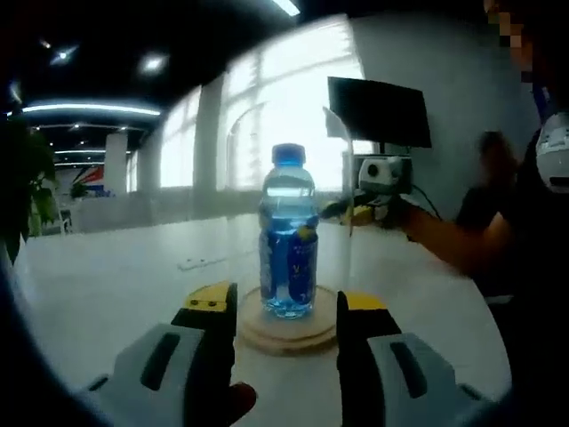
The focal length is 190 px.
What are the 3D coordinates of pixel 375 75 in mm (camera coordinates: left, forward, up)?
(-661, 1060, 1022)

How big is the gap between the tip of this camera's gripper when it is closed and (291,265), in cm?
7.0

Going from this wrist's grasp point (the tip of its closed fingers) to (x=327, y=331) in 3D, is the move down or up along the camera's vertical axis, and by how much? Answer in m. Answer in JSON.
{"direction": "down", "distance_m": 0.093}

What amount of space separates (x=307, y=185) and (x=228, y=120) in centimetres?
206.3

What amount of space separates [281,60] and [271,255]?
2014 mm

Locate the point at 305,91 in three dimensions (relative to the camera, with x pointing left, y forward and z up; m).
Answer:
(-0.138, 1.393, 1.011)

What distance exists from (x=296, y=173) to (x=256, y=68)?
2.11 m

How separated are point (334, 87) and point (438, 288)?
103.7 centimetres

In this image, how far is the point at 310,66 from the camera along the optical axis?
1337 millimetres

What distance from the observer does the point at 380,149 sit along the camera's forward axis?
3.300ft

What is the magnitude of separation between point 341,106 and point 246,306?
1.01 metres

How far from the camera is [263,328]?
18.7 cm

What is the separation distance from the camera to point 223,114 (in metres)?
1.91

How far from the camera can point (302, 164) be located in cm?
20.3

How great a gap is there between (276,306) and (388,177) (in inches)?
11.38

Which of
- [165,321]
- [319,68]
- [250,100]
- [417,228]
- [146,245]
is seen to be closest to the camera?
[165,321]

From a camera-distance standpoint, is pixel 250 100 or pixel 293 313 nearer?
pixel 293 313

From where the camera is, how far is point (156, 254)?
0.43 m

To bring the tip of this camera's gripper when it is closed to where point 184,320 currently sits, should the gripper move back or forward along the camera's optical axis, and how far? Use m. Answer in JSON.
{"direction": "back", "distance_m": 0.059}

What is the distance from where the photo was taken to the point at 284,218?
0.19 meters

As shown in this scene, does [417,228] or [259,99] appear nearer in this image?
[417,228]

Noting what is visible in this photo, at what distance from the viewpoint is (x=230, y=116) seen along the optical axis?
1851mm

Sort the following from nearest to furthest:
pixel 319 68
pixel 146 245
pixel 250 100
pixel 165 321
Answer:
pixel 165 321, pixel 146 245, pixel 319 68, pixel 250 100

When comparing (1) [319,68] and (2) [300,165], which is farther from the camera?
(1) [319,68]

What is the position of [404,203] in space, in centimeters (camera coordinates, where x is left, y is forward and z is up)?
(-23.4, 32.9, 1.1)

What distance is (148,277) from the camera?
0.30m

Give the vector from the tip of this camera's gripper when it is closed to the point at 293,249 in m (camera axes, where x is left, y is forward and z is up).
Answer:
(-0.007, 0.067, 0.008)
